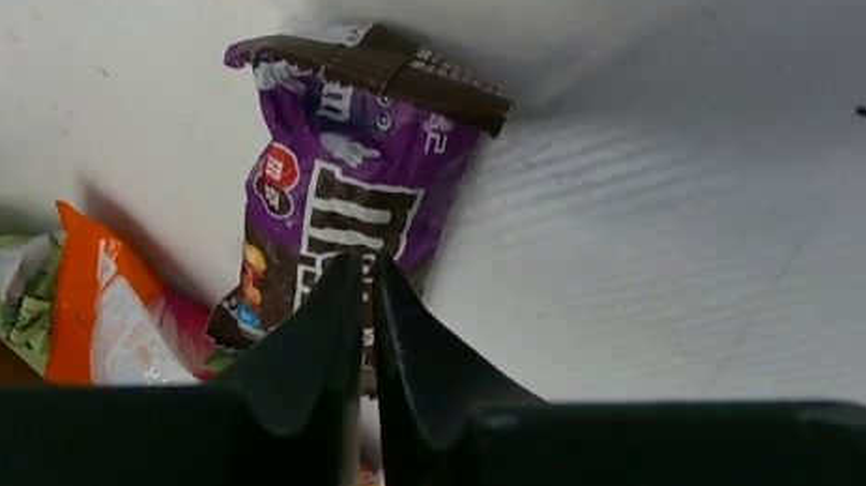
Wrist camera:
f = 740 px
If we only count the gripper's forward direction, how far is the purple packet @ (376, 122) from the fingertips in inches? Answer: 0.5 inches
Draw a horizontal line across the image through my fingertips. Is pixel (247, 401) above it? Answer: no
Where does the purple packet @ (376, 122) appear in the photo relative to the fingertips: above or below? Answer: above
